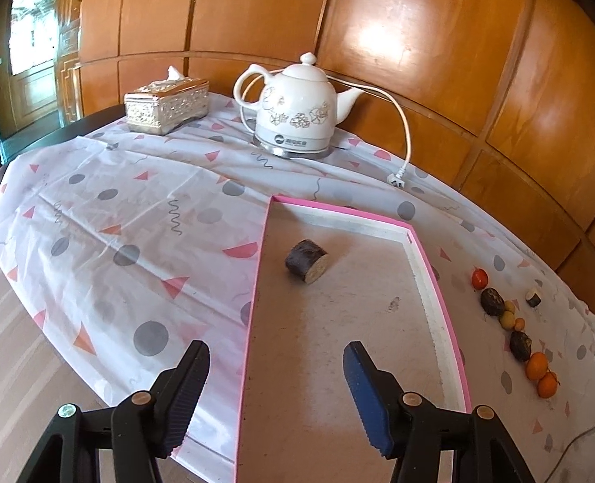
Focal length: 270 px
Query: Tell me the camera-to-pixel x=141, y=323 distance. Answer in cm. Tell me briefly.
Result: It's 18.9 cm away.
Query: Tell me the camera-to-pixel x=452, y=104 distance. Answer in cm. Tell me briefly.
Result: It's 42.7 cm away.
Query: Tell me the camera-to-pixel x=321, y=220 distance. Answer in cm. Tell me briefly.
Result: It's 32.7 cm away.
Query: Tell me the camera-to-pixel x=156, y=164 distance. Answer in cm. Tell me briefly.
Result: It's 37.8 cm away.
